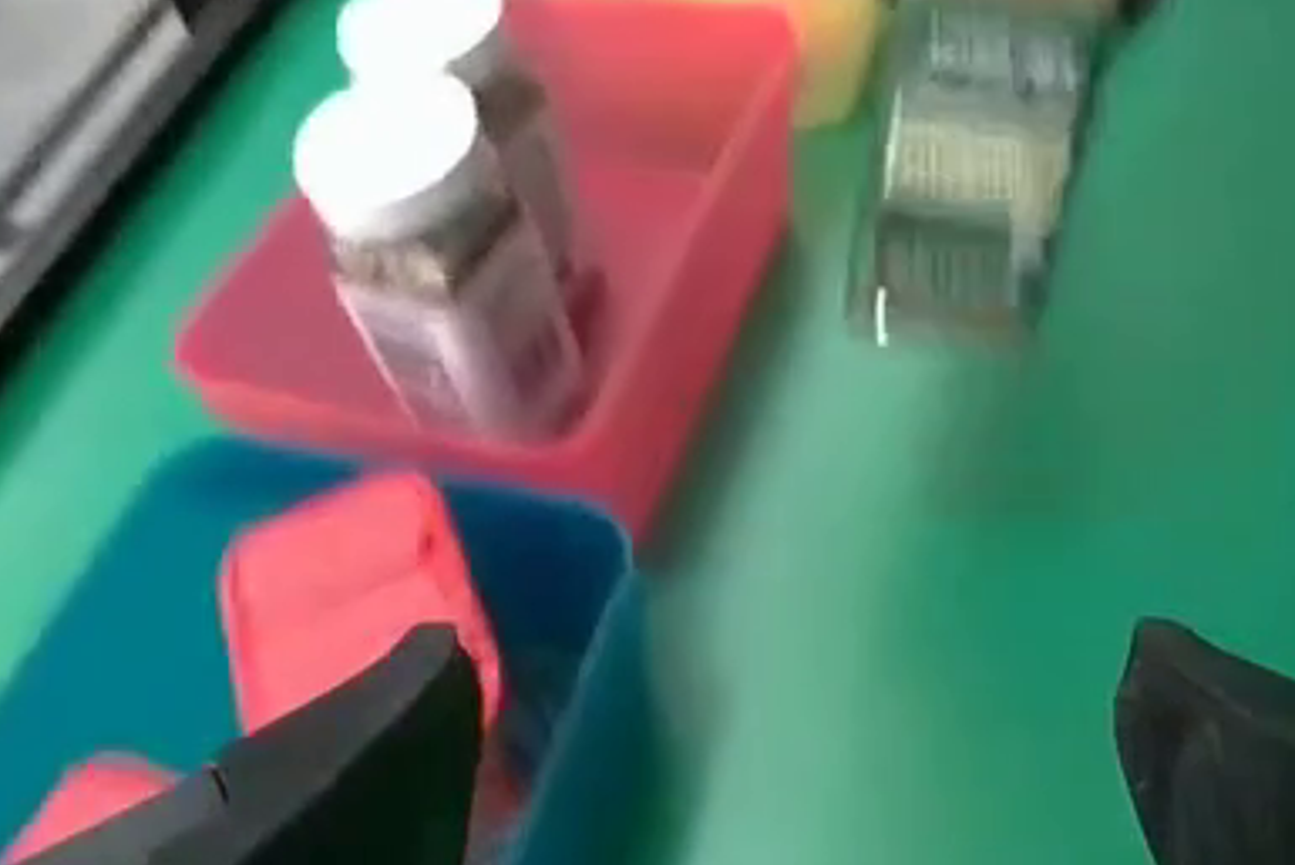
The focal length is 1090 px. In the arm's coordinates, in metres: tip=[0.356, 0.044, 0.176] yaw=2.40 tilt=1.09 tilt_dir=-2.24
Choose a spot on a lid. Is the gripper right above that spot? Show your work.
Lid: at (422, 25)
Going straight down, the gripper lands: below the image
Offset right in the image ≈ -0.088 m
Offset up in the image ≈ 0.230 m
Image right, in the arm's axes = (cos(yaw), sin(yaw)) = (cos(2.40), sin(2.40)) = (-0.737, 0.675)
Image up, in the arm's axes = (-sin(yaw), cos(yaw)) = (-0.675, -0.737)
Move = offset right * image right + offset up * image up = -0.088 * (-0.737, 0.675) + 0.230 * (-0.675, -0.737) = (-0.090, -0.229) m
Goal = tip + move = (0.356, 0.044) + (-0.090, -0.229) = (0.266, -0.185) m
Distance to move = sqrt((-0.090)^2 + (-0.229)^2) = 0.246 m
Lined up (within 0.02 m)? 0.246 >= 0.02, so no
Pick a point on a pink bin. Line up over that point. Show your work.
Pink bin: at (667, 72)
Going straight down, the gripper lands: below the image
Offset right in the image ≈ -0.034 m
Offset up in the image ≈ 0.328 m
Image right, in the arm's axes = (cos(yaw), sin(yaw)) = (cos(2.40), sin(2.40)) = (-0.737, 0.675)
Image up, in the arm's axes = (-sin(yaw), cos(yaw)) = (-0.675, -0.737)
Move = offset right * image right + offset up * image up = -0.034 * (-0.737, 0.675) + 0.328 * (-0.675, -0.737) = (-0.196, -0.265) m
Goal = tip + move = (0.356, 0.044) + (-0.196, -0.265) = (0.160, -0.221) m
Distance to move = sqrt((-0.196)^2 + (-0.265)^2) = 0.330 m
Lined up before moving (within 0.02 m)? 0.330 >= 0.02, so no
